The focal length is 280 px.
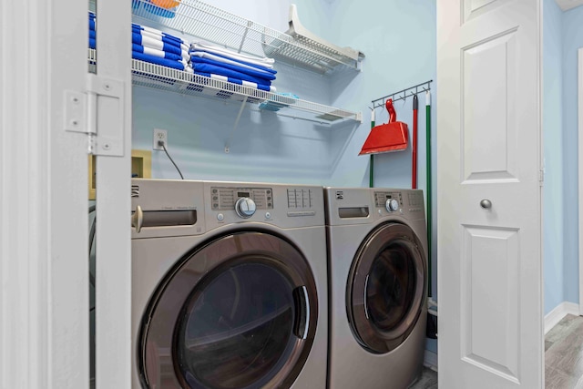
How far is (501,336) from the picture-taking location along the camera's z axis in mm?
1156

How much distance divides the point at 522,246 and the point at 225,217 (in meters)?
1.13

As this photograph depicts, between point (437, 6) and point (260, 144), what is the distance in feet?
3.99

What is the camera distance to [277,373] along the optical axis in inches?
36.4

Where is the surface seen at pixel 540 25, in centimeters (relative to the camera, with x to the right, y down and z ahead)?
(94, -63, 107)

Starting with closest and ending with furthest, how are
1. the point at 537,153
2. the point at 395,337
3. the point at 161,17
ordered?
the point at 537,153 → the point at 395,337 → the point at 161,17

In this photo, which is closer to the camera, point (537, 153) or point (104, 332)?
point (104, 332)

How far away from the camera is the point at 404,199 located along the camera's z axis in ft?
4.62

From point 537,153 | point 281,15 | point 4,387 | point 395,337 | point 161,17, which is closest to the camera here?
point 4,387

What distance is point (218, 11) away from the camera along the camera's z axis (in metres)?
1.48

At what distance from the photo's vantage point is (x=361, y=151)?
6.32 ft

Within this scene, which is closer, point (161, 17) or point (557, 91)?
point (161, 17)

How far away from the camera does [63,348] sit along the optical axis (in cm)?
47

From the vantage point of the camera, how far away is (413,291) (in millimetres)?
1385

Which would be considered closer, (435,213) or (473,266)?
(473,266)

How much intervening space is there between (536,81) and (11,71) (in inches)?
60.0

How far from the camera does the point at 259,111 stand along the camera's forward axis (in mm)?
1930

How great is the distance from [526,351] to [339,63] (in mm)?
1935

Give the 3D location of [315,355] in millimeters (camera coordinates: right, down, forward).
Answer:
(86, 573, 1013)

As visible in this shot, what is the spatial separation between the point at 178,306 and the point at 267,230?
335 mm

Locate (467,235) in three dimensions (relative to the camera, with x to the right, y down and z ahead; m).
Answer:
(0.79, 0.18, 1.27)

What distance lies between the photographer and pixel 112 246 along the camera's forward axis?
52cm

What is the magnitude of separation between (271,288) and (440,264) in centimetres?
89
